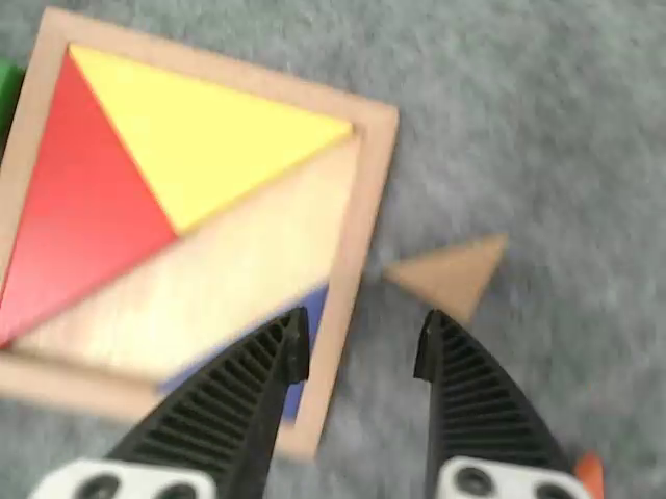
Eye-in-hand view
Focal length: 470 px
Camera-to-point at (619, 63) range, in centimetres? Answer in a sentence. The depth is 18.3 centimeters.
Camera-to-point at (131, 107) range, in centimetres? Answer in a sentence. The depth is 15.5 centimeters.
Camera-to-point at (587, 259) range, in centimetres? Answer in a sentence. The depth is 18.0 centimeters.
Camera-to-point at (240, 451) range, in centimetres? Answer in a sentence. The depth is 8.2 centimeters.
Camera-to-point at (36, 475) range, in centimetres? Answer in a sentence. The depth is 16.0 centimeters.
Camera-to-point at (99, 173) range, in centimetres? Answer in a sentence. The depth is 15.3 centimeters.
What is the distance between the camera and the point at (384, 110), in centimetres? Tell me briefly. Somewhere near 16.4 centimeters.
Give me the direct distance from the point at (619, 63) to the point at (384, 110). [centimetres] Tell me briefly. roughly 9.8 centimeters
